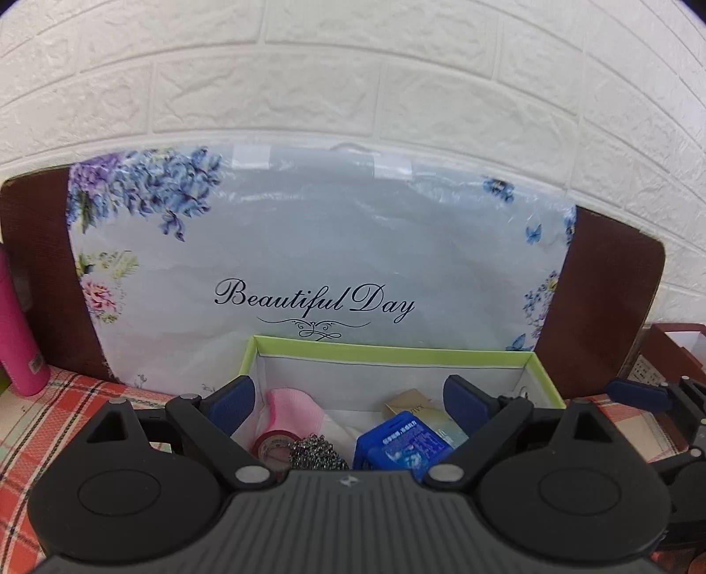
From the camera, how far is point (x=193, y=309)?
about 27.2 centimeters
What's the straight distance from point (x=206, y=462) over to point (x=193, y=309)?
about 23.4 centimeters
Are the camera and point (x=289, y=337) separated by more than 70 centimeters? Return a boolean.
false
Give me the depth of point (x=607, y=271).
about 28.0 centimeters
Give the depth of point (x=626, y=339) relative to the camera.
about 32.9 centimeters
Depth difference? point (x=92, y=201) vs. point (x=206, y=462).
about 15.2 centimeters
